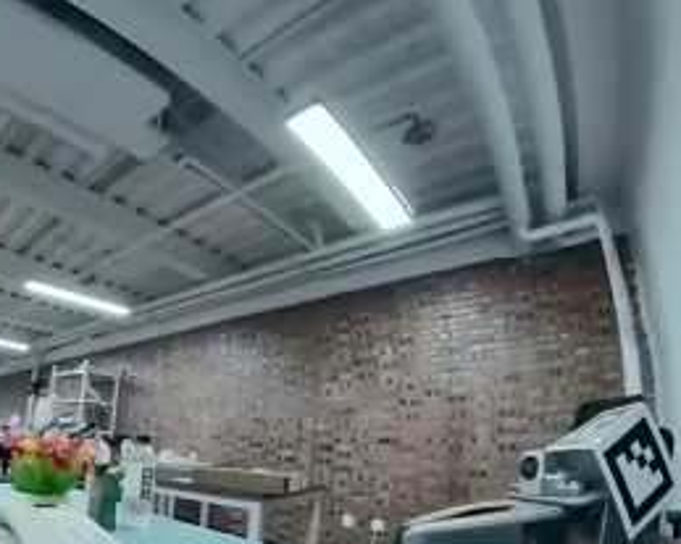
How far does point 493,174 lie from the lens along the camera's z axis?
327.9 cm

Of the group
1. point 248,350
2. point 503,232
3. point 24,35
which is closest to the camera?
point 24,35

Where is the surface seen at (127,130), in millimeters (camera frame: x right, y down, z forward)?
(-1124, -867, 2033)

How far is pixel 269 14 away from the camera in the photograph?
1.999 metres

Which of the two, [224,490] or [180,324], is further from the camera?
[180,324]

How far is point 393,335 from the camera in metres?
3.474

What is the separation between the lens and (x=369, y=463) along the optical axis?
3063mm

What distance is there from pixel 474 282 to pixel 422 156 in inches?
41.71

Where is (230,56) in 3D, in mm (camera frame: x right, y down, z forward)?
(-505, -1178, 2048)

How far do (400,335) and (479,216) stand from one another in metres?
1.102

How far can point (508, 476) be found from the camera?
8.779ft

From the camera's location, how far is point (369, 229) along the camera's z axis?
3.552 metres

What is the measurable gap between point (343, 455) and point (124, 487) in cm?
282.6

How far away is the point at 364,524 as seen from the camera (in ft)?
9.344

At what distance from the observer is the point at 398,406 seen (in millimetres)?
3196

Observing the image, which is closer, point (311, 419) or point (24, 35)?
point (24, 35)

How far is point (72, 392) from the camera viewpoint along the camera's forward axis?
4.060 meters

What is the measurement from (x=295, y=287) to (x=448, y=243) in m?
1.413

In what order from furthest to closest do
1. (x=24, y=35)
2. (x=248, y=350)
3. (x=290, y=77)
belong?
(x=248, y=350) > (x=290, y=77) > (x=24, y=35)

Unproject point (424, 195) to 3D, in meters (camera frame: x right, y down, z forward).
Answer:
(0.694, -0.625, 3.508)

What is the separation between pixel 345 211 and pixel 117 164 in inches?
70.51

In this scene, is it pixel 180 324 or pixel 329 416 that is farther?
pixel 180 324

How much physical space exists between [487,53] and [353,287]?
227.0 centimetres
